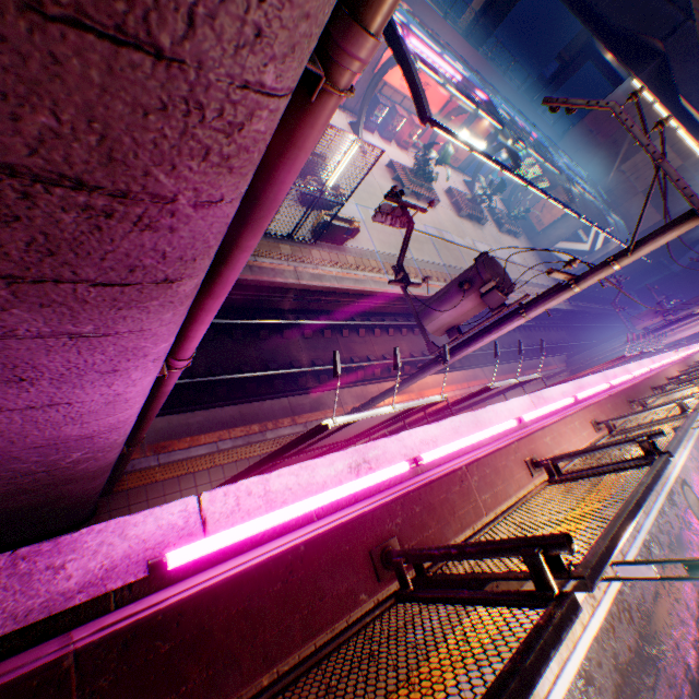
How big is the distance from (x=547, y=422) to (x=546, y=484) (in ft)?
5.00

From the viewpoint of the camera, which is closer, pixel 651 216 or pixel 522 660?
pixel 522 660

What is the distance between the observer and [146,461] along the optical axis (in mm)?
8000

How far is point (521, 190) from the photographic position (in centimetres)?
3738

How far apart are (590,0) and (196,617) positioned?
123 feet

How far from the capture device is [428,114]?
10609mm

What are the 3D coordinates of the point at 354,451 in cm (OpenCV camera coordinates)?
(5, 108, 370)

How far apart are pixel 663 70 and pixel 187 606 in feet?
114

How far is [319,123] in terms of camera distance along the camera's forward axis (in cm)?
144

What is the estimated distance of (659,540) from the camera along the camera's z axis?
8.02 m

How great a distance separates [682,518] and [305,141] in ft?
43.8

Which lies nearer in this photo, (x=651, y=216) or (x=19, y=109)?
(x=19, y=109)

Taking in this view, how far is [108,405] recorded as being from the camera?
2.23 meters

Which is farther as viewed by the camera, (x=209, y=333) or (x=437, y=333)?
(x=209, y=333)

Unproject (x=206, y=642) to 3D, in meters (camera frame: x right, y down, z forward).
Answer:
(-0.70, 1.43, 1.71)

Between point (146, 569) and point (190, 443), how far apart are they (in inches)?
276

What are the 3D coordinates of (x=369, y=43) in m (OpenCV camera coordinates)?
(0.07, -1.06, 1.21)

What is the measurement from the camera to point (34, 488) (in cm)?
337

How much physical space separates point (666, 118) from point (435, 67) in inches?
732

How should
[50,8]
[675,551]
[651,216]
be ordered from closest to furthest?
[50,8] → [675,551] → [651,216]

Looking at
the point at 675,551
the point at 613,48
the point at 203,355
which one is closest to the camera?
the point at 675,551

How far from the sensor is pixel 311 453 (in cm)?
756

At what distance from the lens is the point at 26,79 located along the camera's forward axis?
26.7 inches
